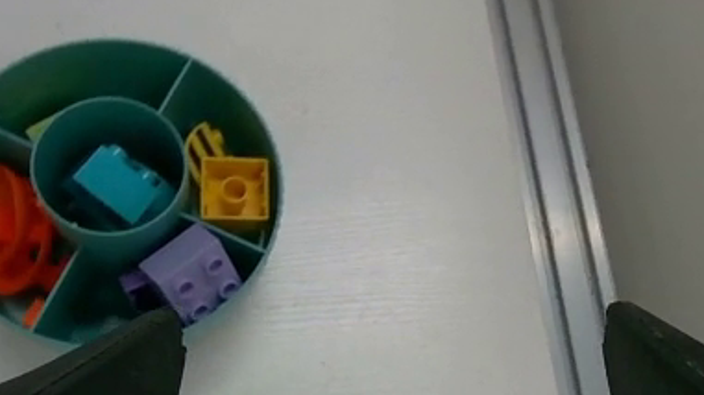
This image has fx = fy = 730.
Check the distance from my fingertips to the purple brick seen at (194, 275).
around 187 mm
